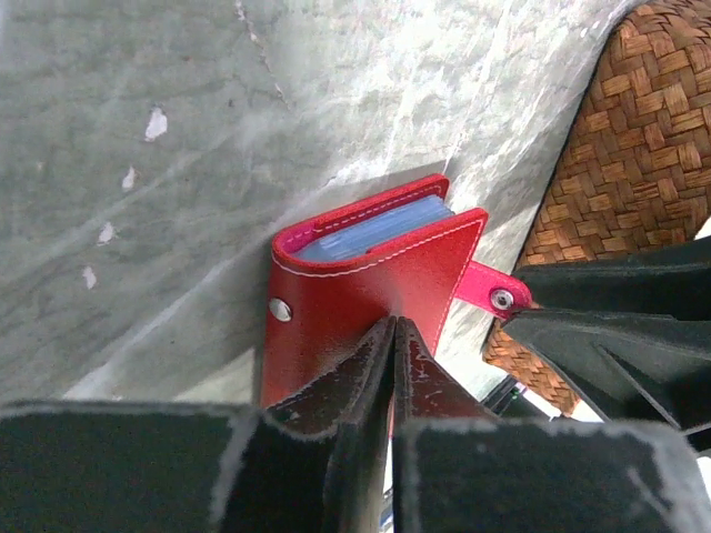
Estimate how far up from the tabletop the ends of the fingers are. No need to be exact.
21mm
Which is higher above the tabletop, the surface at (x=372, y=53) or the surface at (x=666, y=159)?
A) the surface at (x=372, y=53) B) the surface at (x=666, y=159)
B
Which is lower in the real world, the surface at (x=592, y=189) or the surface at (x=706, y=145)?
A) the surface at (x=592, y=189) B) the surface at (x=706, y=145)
A
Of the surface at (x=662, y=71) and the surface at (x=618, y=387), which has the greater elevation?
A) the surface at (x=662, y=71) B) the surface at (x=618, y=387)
B
